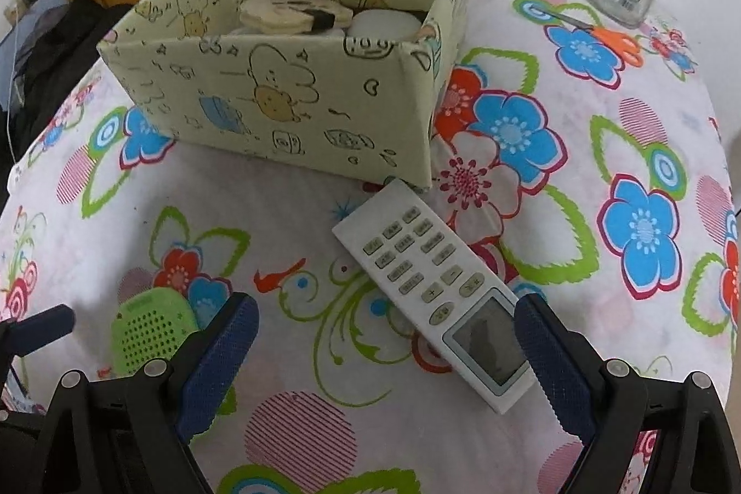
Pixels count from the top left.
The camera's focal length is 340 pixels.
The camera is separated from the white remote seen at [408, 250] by 15.7 cm.
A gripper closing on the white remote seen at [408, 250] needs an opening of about 4.4 cm.
